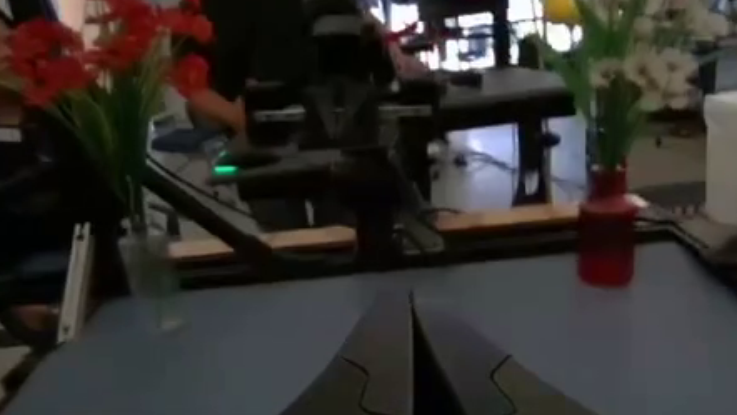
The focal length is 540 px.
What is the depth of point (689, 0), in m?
0.450
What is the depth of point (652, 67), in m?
0.465
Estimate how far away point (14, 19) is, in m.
0.602
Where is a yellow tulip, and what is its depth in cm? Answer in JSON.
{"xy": [561, 9], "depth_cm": 51.0}
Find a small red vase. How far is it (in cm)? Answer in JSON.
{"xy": [609, 209], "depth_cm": 57.2}
